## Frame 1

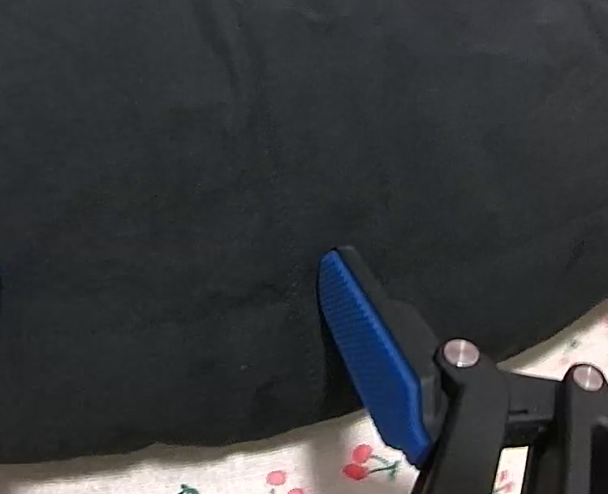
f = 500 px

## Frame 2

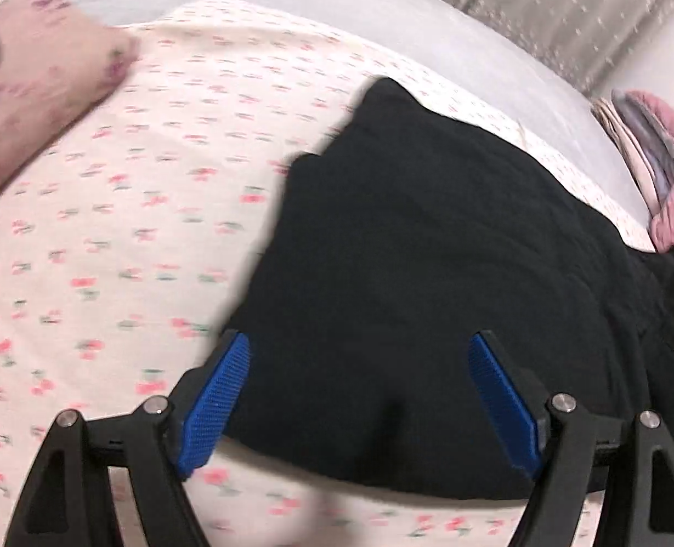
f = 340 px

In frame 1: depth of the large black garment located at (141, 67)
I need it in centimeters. 13.5 cm
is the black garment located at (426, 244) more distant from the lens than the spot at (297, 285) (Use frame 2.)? yes
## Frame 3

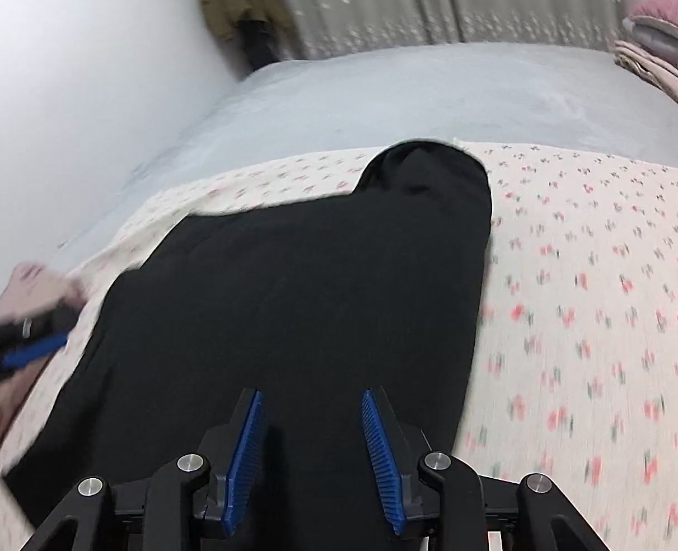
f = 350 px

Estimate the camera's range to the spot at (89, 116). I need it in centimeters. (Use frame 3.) 107.8 cm
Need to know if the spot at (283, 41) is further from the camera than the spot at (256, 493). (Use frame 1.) yes
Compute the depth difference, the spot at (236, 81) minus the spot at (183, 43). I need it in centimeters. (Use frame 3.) 41.2 cm
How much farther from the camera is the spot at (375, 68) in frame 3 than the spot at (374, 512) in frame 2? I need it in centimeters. 75.7 cm
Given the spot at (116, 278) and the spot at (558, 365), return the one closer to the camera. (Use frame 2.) the spot at (116, 278)
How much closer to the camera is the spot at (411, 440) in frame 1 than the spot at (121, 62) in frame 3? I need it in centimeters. 107.7 cm
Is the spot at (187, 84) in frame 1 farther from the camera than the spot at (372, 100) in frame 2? no
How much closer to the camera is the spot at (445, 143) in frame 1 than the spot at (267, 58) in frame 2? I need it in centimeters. 17.7 cm
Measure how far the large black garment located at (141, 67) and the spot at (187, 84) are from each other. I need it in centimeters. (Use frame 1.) 1.5 cm
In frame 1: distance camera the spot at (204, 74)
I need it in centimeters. 13.9 cm
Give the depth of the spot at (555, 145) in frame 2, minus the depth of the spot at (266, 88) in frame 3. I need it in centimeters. -52.8 cm
